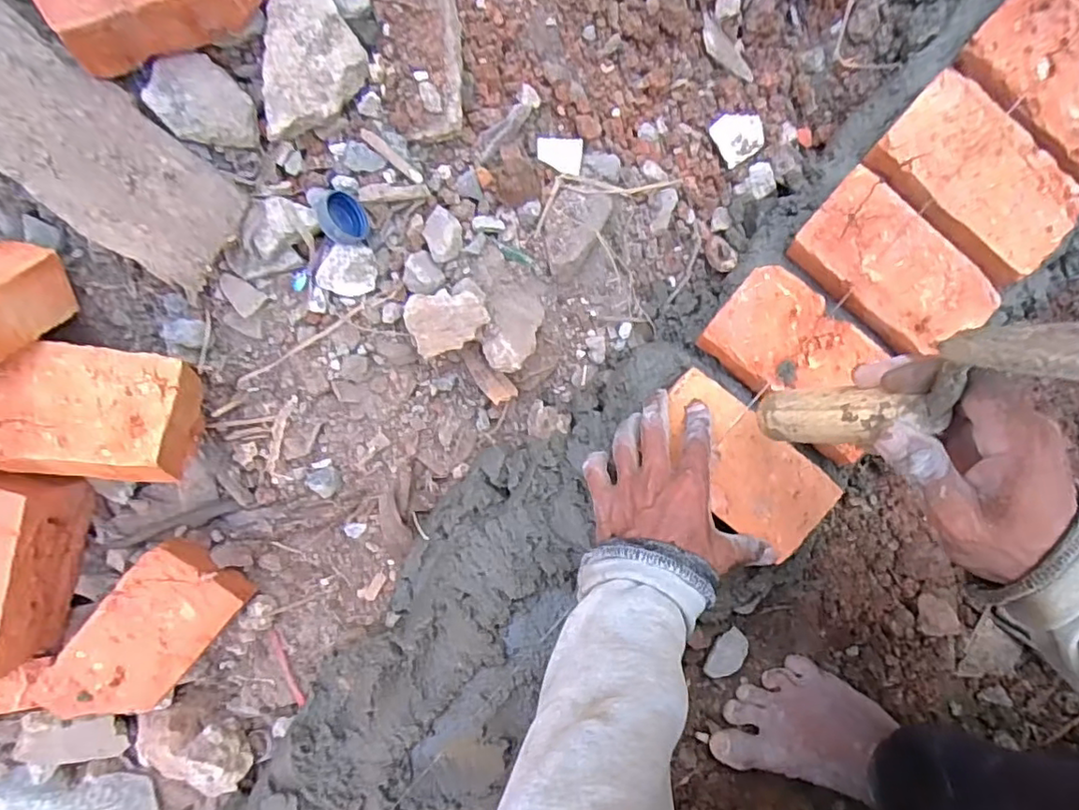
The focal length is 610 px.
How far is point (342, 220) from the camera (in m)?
0.39
